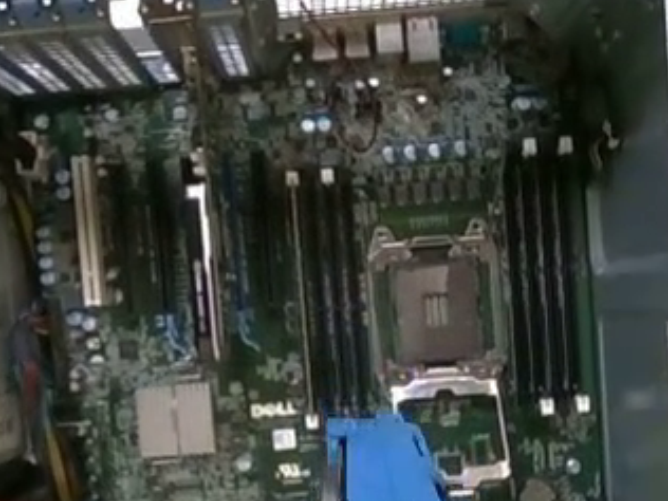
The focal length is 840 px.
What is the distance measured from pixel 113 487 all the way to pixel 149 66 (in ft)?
0.80

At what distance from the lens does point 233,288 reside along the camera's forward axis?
486 millimetres

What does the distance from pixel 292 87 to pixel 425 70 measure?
0.08 metres

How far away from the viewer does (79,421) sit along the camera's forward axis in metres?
0.49

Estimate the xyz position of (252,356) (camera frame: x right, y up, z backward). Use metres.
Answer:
(-0.048, -0.063, -0.490)

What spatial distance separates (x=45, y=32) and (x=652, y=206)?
0.29m

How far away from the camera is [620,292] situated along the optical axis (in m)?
0.46

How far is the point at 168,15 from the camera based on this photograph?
1.294ft

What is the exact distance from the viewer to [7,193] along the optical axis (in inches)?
18.49

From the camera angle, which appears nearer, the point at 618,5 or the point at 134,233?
the point at 618,5

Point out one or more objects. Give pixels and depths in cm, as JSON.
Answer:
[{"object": "green motherboard", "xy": [267, 349], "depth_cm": 49.1}]

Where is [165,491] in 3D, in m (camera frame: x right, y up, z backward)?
(-0.100, -0.144, -0.485)

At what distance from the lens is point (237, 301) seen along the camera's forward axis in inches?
19.12

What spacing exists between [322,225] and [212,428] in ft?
0.44

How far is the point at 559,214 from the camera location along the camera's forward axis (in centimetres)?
50.0

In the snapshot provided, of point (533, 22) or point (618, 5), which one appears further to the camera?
point (533, 22)

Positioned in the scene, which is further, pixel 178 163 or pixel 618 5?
pixel 178 163

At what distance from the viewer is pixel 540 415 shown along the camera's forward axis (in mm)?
493
